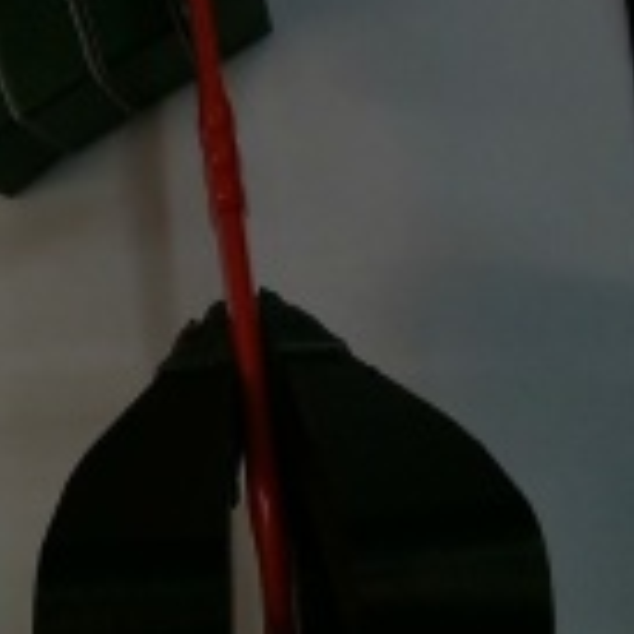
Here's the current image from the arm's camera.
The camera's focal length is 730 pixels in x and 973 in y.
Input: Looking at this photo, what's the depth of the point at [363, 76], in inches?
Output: 8.3 inches
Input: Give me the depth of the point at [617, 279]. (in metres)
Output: 0.209 metres
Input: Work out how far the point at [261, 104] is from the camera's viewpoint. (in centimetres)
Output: 21.2 centimetres
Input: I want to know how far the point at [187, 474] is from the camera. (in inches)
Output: 3.3 inches
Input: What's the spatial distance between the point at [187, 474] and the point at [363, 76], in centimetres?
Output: 14.6 centimetres
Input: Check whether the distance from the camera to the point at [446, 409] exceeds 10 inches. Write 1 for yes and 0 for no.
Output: 0
